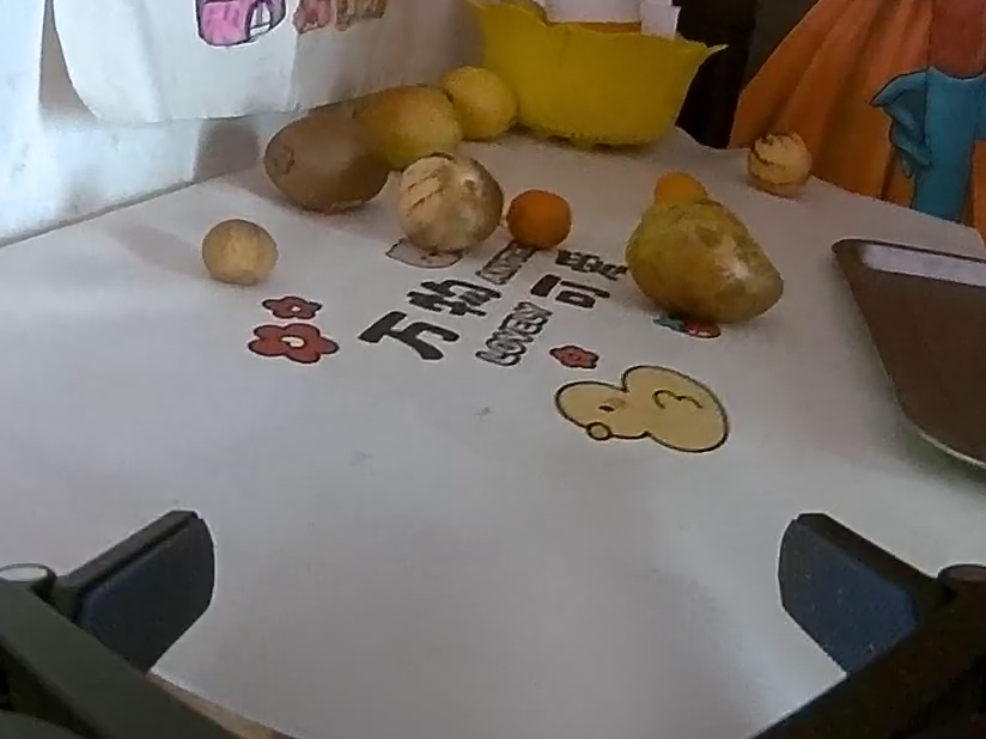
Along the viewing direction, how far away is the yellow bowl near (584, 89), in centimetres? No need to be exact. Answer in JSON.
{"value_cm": 66}
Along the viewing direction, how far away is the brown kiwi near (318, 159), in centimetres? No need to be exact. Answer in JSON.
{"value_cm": 42}
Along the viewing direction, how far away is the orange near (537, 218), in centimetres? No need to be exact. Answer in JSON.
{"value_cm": 44}
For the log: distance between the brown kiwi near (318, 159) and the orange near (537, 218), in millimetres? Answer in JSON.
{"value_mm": 112}
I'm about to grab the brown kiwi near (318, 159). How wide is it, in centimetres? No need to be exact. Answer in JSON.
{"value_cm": 5}
